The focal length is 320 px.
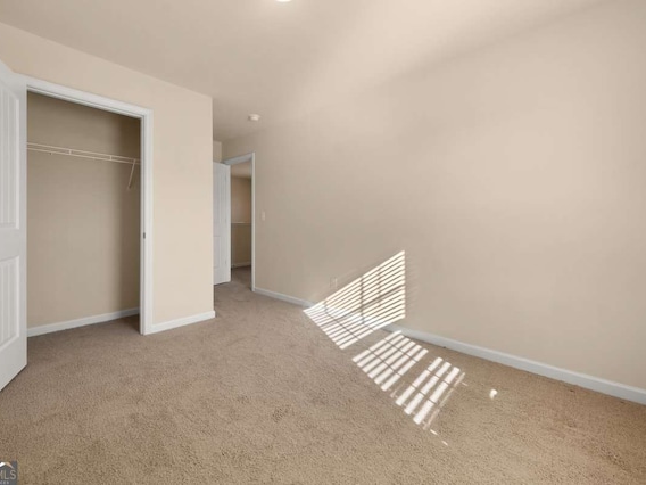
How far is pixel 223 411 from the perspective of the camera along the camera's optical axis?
5.87ft

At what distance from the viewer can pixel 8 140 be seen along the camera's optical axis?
77.3 inches

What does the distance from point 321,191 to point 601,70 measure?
2557mm

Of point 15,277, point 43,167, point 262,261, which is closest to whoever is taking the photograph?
point 15,277

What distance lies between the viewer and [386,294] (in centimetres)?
326

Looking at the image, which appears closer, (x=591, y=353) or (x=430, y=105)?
(x=591, y=353)

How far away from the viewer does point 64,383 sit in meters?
2.03

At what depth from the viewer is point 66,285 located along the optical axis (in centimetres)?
311

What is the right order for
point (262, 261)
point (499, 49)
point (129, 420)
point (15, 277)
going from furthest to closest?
point (262, 261) > point (499, 49) > point (15, 277) > point (129, 420)

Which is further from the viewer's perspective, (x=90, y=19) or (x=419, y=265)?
(x=419, y=265)

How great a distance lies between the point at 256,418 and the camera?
174cm

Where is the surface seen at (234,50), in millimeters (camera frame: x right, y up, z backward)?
(-718, 1554, -2527)

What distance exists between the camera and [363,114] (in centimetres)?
338

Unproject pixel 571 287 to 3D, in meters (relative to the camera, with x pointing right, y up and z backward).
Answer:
(1.71, -0.31, -2.25)

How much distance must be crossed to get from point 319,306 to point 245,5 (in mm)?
3034

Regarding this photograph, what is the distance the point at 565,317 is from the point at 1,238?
12.3 feet

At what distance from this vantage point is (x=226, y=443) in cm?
153

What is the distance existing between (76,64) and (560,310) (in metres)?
4.16

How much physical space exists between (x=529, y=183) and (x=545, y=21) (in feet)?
3.64

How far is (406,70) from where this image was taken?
115 inches

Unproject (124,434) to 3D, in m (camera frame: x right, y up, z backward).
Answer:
(-1.01, -0.97, -1.56)

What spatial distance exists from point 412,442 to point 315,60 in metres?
2.83
